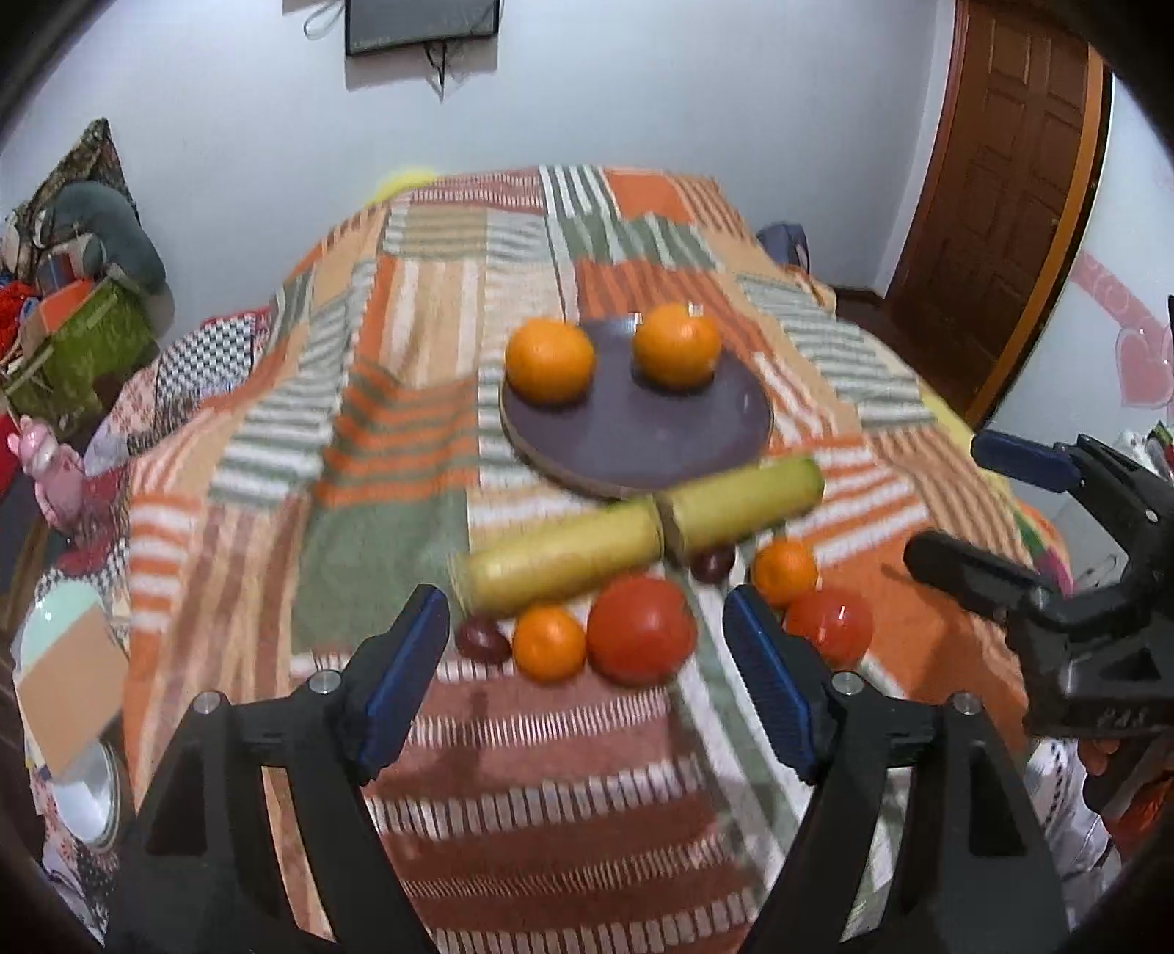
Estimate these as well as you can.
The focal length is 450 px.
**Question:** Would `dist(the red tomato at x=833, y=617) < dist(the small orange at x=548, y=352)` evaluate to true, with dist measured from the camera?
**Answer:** Yes

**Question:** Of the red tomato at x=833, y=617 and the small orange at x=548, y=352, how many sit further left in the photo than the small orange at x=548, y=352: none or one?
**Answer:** None

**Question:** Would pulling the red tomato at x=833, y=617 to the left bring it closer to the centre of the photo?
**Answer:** Yes

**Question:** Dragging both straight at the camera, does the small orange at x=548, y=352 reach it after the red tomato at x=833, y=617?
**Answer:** Yes

